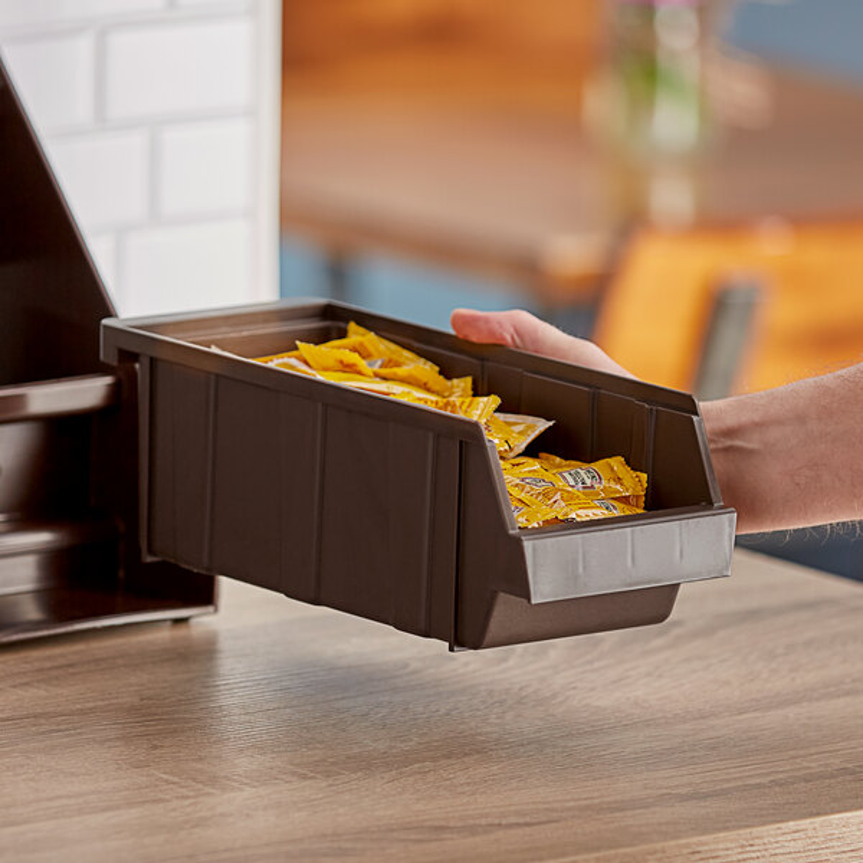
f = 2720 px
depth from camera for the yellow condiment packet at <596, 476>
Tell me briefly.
1.40 m.
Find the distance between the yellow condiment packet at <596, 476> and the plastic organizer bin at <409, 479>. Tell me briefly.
About 0.10 m, straight-line.
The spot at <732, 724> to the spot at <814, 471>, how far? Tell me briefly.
Just about 0.18 m.
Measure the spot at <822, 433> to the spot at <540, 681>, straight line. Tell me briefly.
Just about 0.22 m.
